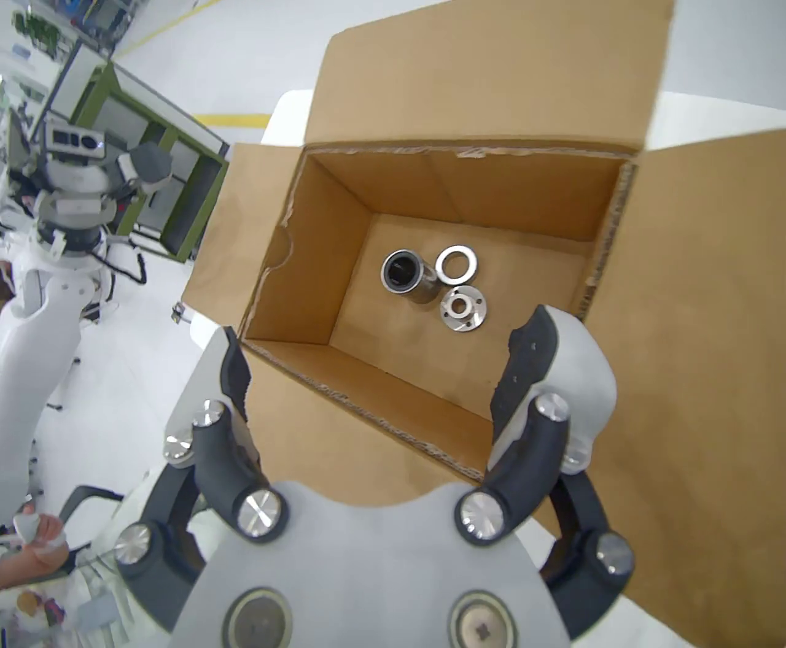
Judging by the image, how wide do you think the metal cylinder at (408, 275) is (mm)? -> Looks like 47 mm.
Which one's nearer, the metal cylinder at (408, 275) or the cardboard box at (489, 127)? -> That would be the cardboard box.
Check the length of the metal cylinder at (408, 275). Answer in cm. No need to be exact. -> around 8 cm
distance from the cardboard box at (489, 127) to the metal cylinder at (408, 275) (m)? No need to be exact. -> They're about 0.17 m apart.
